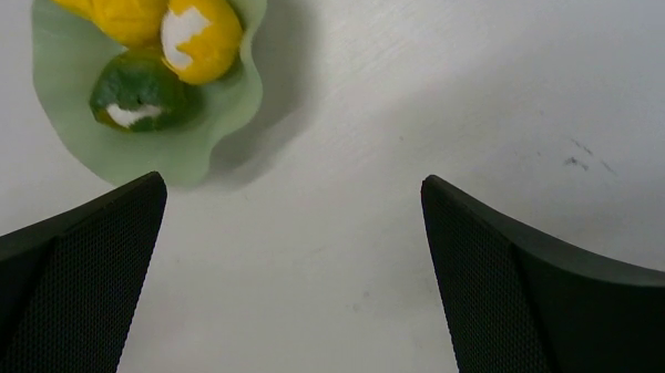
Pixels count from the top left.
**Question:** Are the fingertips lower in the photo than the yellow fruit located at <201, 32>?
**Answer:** Yes.

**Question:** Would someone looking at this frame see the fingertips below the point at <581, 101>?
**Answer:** Yes.

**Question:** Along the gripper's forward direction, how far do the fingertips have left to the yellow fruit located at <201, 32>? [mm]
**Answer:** About 174 millimetres, forward only.

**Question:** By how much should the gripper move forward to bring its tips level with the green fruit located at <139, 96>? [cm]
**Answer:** About 16 centimetres along the axis.

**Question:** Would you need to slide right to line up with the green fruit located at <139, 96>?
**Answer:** no

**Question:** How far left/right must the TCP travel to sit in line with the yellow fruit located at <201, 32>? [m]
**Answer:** 0.07 metres to the left, more or less.

